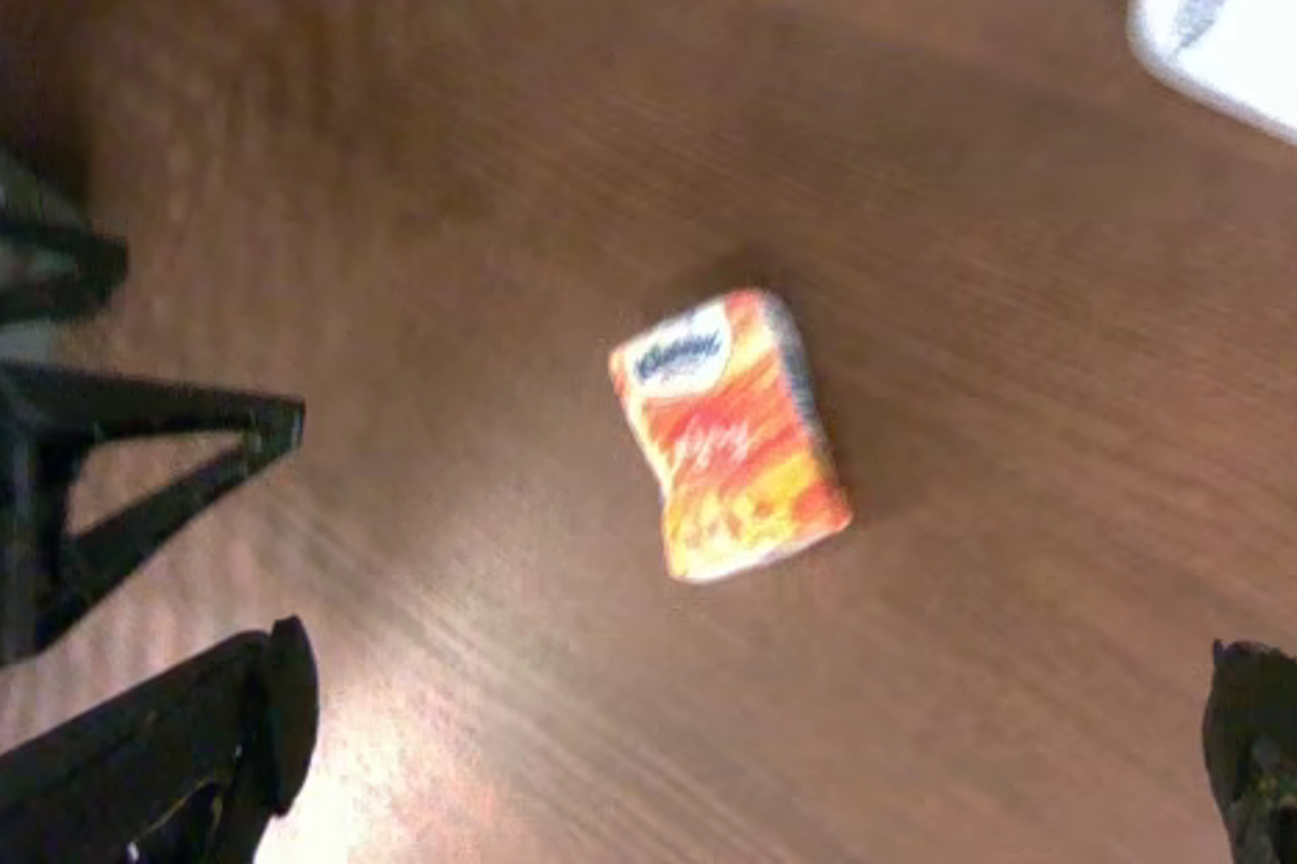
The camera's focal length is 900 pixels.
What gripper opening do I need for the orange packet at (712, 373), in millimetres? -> ~50 millimetres.
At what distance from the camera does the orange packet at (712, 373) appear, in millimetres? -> ~268 millimetres.
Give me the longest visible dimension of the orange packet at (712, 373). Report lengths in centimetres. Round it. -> ~8 centimetres.
